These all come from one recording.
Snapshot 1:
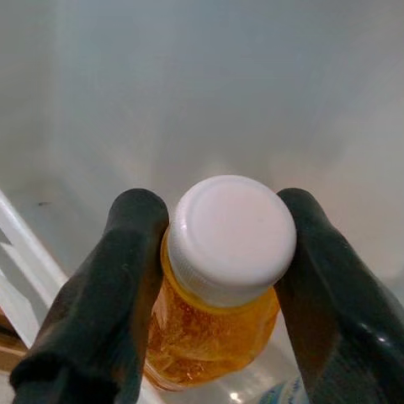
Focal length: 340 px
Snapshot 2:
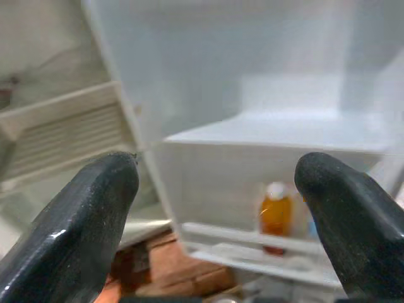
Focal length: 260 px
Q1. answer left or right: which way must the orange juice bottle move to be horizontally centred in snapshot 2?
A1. Left

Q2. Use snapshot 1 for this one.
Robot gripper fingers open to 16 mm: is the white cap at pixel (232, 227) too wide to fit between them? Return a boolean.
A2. True

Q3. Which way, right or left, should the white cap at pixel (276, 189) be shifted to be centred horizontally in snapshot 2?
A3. Left

